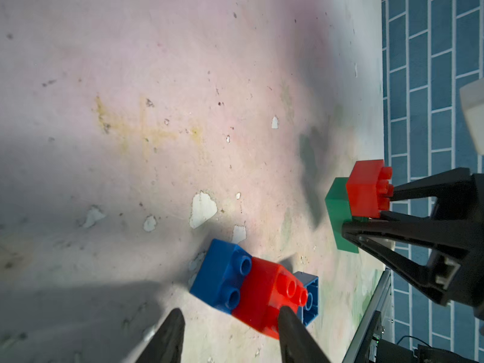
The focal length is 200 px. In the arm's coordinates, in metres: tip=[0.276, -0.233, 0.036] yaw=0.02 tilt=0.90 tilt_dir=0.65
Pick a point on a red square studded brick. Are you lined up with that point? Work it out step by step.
Red square studded brick: pixel (266, 295)
Spot straight below the gripper: (221, 304)
Error right in the image: about 0.018 m
Error up in the image: about 0.003 m
Image right, in the arm's axes = (cos(yaw), sin(yaw)) = (cos(0.02), sin(0.02)) = (1.000, 0.020)
Image up, in the arm's axes = (-sin(yaw), cos(yaw)) = (-0.020, 1.000)
Move = error right * image right + error up * image up = 0.018 * (1.000, 0.020) + 0.003 * (-0.020, 1.000) = (0.018, 0.003) m
Target = tip + move = (0.276, -0.233) + (0.018, 0.003) = (0.294, -0.230) m
Length of the move = sqrt(0.018^2 + 0.003^2) = 0.018 m
Lined up (within 0.02 m)? 0.018 < 0.02, so yes
